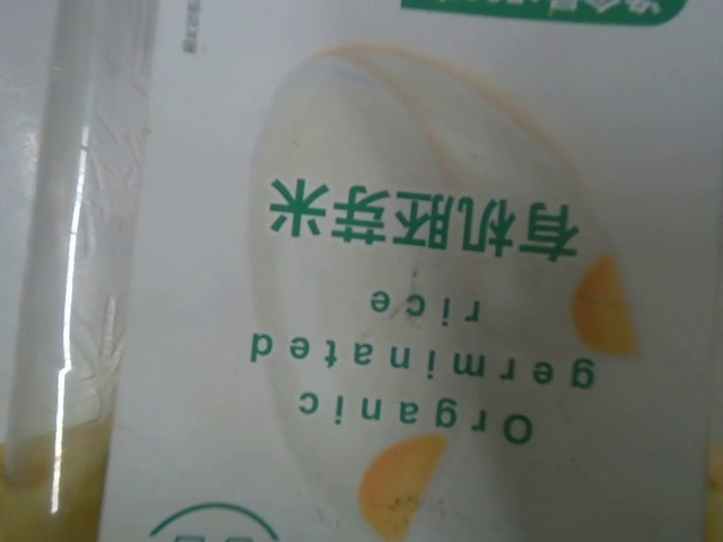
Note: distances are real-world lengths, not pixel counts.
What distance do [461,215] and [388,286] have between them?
1.9 centimetres

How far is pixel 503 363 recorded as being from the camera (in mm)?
80

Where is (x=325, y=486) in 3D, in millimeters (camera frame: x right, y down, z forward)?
(-6, 39, 80)

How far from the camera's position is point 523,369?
80 mm

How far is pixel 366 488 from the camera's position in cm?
8.0

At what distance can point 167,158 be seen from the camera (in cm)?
8.6

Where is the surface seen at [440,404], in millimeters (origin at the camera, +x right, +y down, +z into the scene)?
(15, 24, 80)

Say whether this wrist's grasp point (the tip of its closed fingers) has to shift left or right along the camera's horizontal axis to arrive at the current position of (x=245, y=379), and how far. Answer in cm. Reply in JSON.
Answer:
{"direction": "left", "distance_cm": 2.2}

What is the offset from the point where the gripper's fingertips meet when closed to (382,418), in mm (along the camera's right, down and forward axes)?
(3, -7, -14)

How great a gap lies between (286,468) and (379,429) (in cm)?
1.8

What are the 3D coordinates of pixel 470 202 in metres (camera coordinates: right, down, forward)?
(0.021, -0.013, 0.083)

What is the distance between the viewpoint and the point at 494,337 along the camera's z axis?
0.265ft

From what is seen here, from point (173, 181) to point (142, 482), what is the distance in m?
0.054

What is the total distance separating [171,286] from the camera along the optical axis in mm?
84

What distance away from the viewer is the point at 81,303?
0.087m

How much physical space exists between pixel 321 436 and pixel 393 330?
0.023m

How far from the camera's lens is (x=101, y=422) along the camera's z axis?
0.276ft

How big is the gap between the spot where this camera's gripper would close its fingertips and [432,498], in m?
0.020

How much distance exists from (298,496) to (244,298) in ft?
0.122

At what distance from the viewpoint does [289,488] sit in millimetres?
80

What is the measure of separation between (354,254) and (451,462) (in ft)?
0.136
